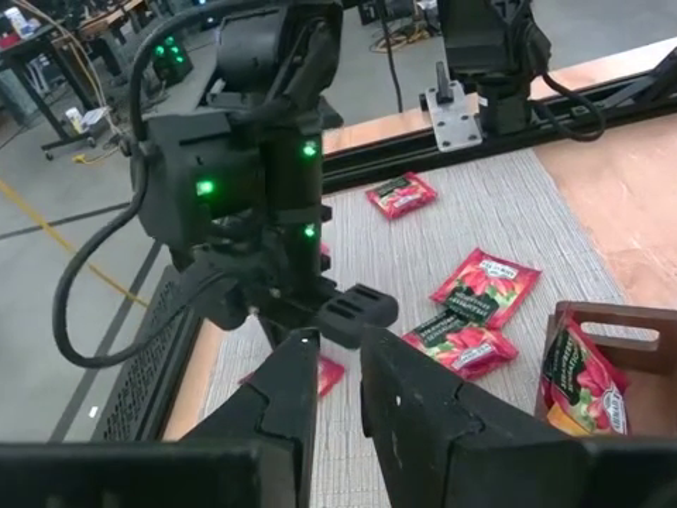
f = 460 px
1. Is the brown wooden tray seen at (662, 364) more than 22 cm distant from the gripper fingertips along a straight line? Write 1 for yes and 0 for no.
1
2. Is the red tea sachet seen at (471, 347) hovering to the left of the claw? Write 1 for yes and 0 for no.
0
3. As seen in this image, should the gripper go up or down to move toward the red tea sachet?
Down
